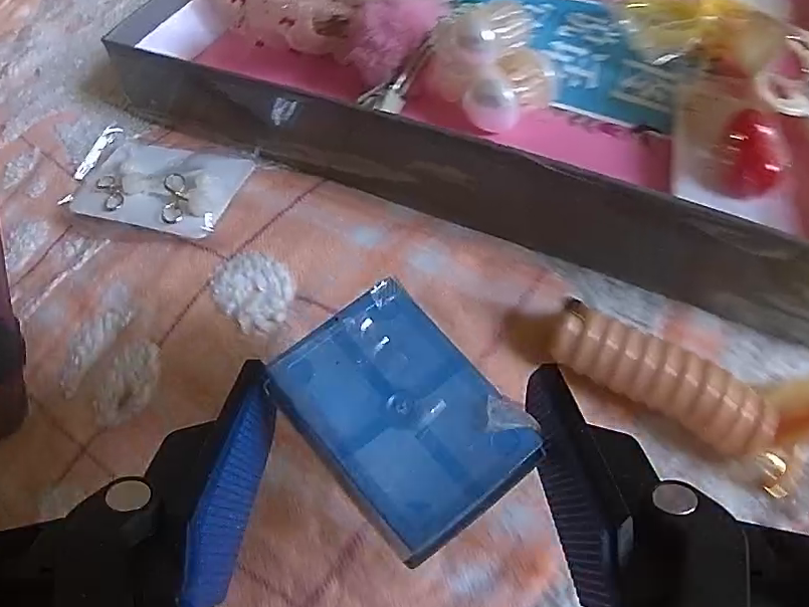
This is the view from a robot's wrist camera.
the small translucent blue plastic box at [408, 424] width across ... 2.9 centimetres
